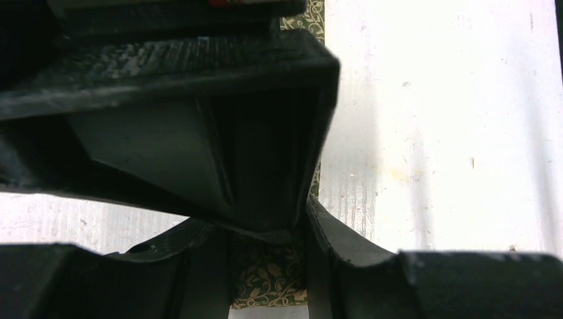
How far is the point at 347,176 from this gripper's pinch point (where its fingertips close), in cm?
4.4

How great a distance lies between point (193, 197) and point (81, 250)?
4.3 cm

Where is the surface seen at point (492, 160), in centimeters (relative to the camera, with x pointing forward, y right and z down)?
(16.0, 12.0, -0.1)

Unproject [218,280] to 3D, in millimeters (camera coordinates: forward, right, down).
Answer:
(95, -20, 39)

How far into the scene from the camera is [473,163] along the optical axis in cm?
16.0

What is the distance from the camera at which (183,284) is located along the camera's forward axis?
6.2 cm

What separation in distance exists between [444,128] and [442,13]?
0.072m

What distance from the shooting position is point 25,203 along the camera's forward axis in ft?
0.501

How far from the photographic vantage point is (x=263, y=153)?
7.3cm

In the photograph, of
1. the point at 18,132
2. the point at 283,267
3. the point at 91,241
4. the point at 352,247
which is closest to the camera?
the point at 18,132

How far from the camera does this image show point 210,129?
0.062 m

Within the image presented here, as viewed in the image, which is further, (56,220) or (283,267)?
(56,220)

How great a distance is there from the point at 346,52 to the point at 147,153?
0.138m

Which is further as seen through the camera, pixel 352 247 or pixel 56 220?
pixel 56 220

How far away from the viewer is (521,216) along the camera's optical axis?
0.156 m

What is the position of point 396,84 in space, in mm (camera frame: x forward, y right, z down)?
(165, 68, -46)

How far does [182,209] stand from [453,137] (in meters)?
0.154

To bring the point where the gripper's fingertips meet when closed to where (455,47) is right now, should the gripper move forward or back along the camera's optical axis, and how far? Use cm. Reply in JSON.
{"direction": "forward", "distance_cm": 2.0}

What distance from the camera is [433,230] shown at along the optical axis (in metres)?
0.155

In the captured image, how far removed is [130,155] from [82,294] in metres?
0.036

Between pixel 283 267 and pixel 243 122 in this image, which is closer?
pixel 243 122

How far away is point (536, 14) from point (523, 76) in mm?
41

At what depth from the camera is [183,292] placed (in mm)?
62

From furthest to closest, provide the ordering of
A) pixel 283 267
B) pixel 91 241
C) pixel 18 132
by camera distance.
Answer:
1. pixel 91 241
2. pixel 283 267
3. pixel 18 132

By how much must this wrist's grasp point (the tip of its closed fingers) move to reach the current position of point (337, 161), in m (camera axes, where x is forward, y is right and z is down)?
(0.009, 0.037, -0.018)

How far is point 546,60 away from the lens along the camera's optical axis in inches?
6.65

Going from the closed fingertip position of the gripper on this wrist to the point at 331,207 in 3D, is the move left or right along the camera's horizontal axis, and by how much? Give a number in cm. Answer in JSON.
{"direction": "right", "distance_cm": 3.3}
